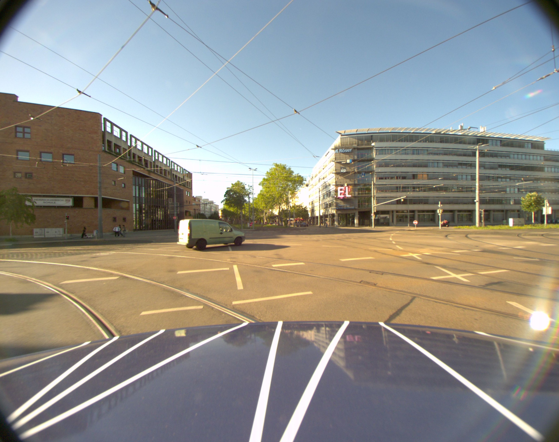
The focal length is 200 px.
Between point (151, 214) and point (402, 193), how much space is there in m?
61.3

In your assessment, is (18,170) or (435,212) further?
(435,212)

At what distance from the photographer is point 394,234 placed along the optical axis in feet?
73.6

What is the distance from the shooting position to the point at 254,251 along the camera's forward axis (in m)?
11.5

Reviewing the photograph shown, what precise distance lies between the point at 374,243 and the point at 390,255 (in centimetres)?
499

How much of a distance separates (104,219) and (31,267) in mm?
32015

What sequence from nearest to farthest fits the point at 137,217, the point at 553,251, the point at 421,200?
the point at 553,251 < the point at 137,217 < the point at 421,200

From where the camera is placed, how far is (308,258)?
29.2 feet

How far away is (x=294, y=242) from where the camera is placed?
622 inches

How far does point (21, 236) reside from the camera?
29197 millimetres

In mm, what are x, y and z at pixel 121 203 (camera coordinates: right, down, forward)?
(-31561, -3914, 39013)

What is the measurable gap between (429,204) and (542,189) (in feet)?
133

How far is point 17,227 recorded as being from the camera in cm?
2908

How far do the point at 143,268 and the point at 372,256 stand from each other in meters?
9.45

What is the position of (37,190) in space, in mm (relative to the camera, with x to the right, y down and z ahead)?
(-36896, -4910, 29819)

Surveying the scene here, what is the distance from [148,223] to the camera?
43.4m

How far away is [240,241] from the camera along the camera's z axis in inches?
520

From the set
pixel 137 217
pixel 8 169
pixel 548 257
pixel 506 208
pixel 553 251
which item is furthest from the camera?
pixel 506 208

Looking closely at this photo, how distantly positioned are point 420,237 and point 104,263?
75.0 ft

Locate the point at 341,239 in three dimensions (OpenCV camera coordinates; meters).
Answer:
(5.49, 1.47, 17.71)

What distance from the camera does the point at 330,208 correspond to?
193ft

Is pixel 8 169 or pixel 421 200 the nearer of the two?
pixel 8 169

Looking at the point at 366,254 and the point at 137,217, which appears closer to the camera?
the point at 366,254
